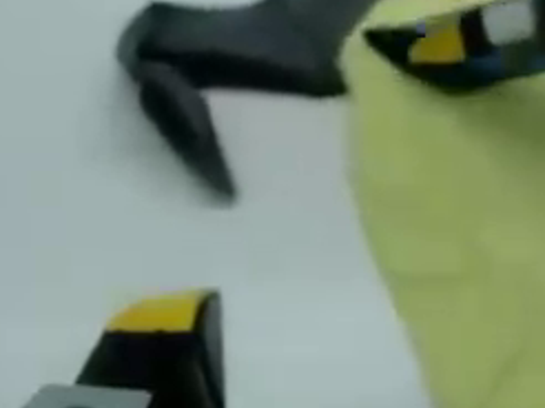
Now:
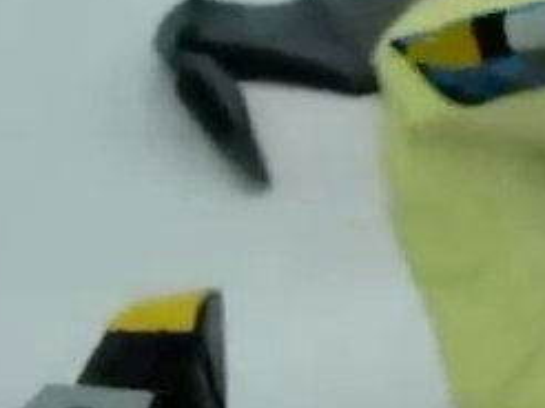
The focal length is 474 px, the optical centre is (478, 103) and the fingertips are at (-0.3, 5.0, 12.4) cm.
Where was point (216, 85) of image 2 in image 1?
[177, 94]
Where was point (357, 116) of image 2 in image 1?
[324, 119]
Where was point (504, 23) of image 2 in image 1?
[472, 18]
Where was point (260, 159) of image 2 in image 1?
[225, 169]
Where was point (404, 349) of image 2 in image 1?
[380, 357]
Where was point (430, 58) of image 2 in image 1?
[398, 57]
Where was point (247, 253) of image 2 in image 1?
[218, 262]
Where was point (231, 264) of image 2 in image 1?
[204, 272]
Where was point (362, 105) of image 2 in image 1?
[328, 108]
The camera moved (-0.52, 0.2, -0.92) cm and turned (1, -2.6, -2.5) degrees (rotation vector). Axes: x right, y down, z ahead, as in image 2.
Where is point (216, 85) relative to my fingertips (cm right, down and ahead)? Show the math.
Same point in image 1: (177, 94)
Lens distortion: too large to triangulate
Depth by eye ≈ 23.3 cm
Right of the camera ≈ -14.5 cm
Down from the camera ≈ -1.0 cm
From the fingertips = (right, down, depth) - fingertips = (-14.5, -1.0, 23.3) - (-0.3, 5.0, 12.4) = (-14.2, -6.0, 10.9) cm
Between the fingers? no
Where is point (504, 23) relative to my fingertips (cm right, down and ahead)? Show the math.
Same point in image 1: (472, 18)
Lens distortion: small
With the camera's turn undone = (472, 18) rotated by (-1, 2.6, 2.5) degrees = (497, 27)
Disparity in x = 497 - 504 = -7 px, too small to triangulate
Depth by eye ≈ 27.1 cm
Right of the camera = (x - centre x) × depth / focal length = (504 - 478) × 27.1 / 474 = 1.5 cm
Down from the camera = (y - centre y) × depth / focal length = (23 - 103) × 27.1 / 474 = -4.6 cm
From the fingertips = (right, down, depth) - fingertips = (1.5, -4.6, 27.1) - (-0.3, 5.0, 12.4) = (1.8, -9.6, 14.7) cm
Between the fingers? no
